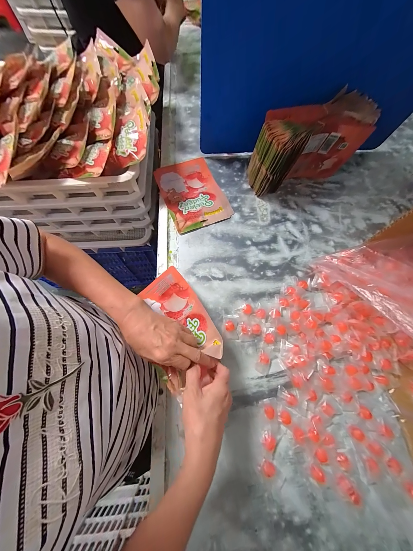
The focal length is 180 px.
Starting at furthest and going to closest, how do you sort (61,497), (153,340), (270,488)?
(270,488)
(153,340)
(61,497)

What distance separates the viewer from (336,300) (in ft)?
1.37

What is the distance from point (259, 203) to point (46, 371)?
563 millimetres

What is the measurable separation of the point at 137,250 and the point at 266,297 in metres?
0.53

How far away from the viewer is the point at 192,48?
2.769 feet

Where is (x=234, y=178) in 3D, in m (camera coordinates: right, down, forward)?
(0.088, -0.302, 0.567)

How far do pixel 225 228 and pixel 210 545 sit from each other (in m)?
0.60

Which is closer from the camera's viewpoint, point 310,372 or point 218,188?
point 310,372

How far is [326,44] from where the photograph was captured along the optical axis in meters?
0.37

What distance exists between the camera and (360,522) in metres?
0.31

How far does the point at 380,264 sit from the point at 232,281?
319mm

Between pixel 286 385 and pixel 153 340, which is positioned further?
pixel 286 385

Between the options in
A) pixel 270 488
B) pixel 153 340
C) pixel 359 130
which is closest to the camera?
pixel 153 340

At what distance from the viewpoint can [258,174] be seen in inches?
19.54

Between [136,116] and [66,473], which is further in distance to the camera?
[136,116]

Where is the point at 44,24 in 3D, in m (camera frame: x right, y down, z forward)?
(-0.815, -1.266, 0.923)

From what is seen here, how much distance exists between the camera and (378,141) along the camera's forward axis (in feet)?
1.93

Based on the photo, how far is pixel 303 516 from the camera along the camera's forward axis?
310 mm

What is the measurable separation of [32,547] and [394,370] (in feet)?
1.85

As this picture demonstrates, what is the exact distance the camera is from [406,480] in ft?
1.08

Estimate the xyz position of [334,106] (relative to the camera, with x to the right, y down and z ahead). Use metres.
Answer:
(0.302, -0.400, 0.433)

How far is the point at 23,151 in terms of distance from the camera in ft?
1.43

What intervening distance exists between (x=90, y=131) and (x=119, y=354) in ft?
1.78
